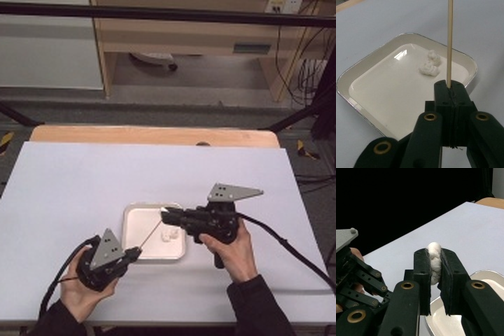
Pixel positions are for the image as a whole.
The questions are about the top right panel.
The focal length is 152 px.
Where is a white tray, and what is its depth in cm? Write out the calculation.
Position in the image: (370, 68)
Opposite edges: (363, 117), (435, 41)
Size in pixels = √((435 − 363)² + (117 − 41)²) = 105 px
Actual size ≈ 15.0 cm
Depth = focal length × actual size ÷ size in pixels = 152 × 15.0 ÷ 105 = 21.7 cm
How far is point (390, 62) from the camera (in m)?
0.24
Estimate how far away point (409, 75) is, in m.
0.22
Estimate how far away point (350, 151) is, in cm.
16.0
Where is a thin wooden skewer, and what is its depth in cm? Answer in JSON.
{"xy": [450, 42], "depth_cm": 10.9}
